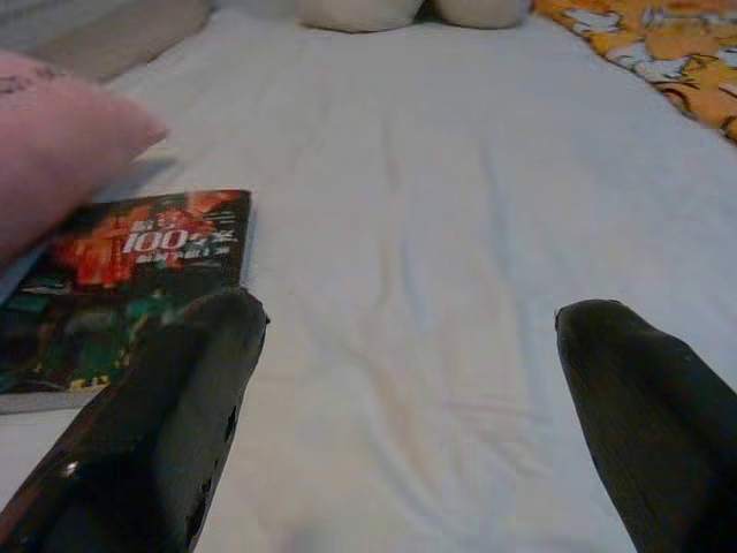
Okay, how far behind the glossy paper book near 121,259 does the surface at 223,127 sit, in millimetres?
203 millimetres
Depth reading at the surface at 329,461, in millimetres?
222 millimetres
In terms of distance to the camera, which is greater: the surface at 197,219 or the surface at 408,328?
the surface at 197,219
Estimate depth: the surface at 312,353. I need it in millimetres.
271 millimetres
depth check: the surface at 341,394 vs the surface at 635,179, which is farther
the surface at 635,179
